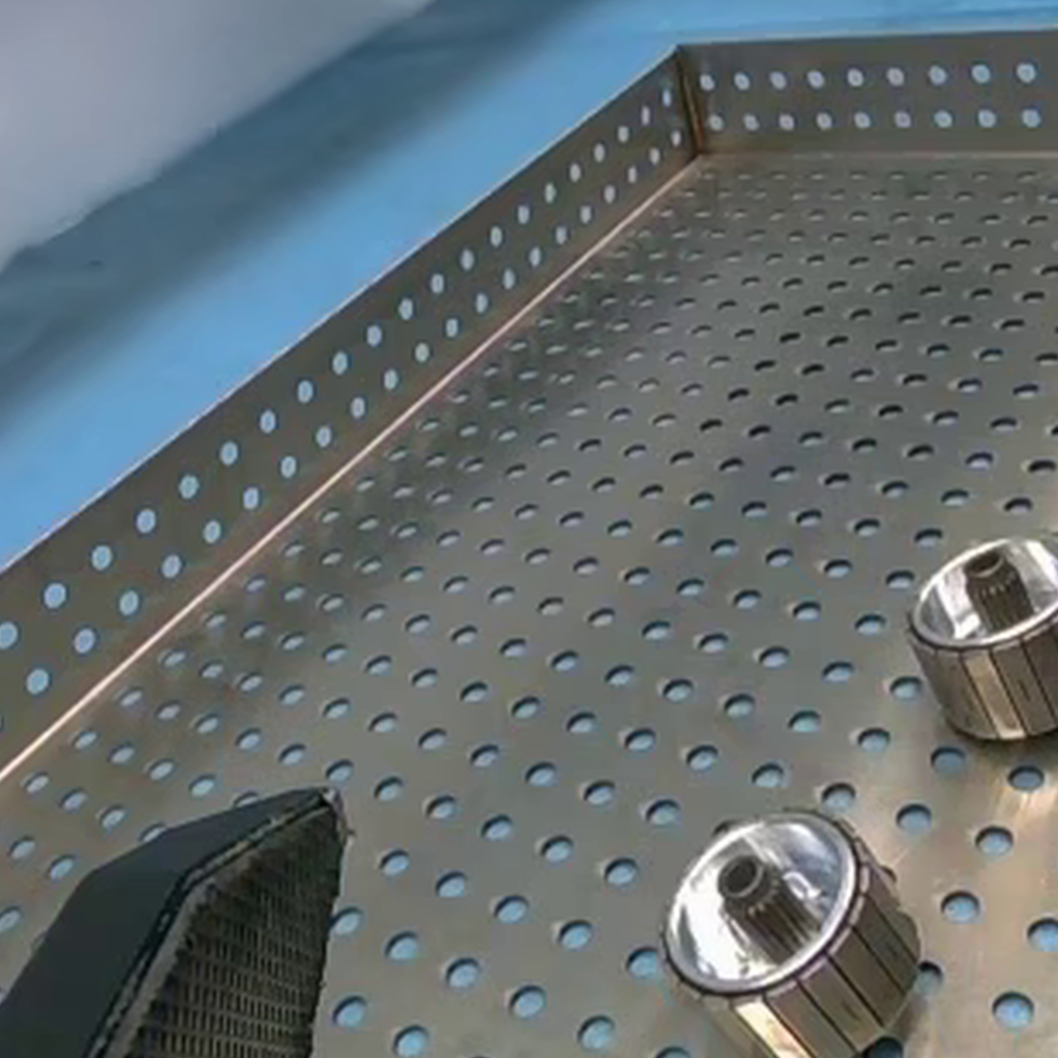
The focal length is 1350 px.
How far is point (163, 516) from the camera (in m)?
0.36
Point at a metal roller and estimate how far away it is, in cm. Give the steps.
Pixel: (1018, 640)
Edges: (979, 549), (1055, 725)
Size in pixels = √((1055 − 979)² + (725 − 549)²) = 192 px
Real size ≈ 3.8 cm
Distance = focal length × real size ÷ size in pixels = 1350 × 3.8 ÷ 192 = 26.7 cm
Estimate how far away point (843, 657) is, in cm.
29.0
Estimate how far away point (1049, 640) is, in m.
0.25
